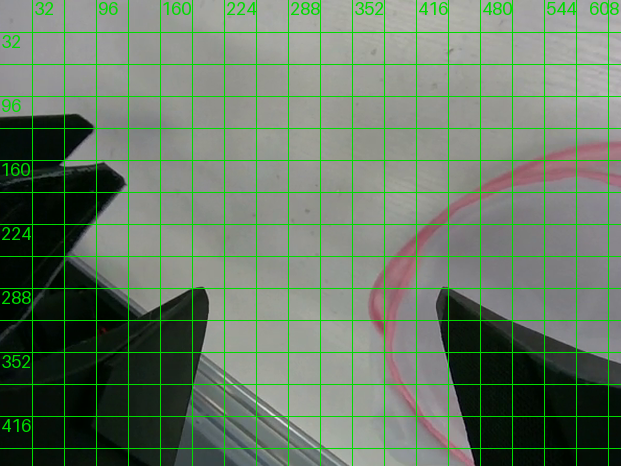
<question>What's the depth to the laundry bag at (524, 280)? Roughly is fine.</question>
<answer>22 centimeters</answer>
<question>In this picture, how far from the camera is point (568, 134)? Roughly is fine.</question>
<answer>19 centimeters</answer>
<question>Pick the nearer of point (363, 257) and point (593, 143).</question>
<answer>point (593, 143)</answer>
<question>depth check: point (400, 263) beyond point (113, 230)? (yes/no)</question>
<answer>no</answer>
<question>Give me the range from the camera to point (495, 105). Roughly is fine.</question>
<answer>21 centimeters</answer>
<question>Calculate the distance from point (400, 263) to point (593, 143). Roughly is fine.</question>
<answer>12 centimeters</answer>
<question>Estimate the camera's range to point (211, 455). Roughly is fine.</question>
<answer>45 centimeters</answer>
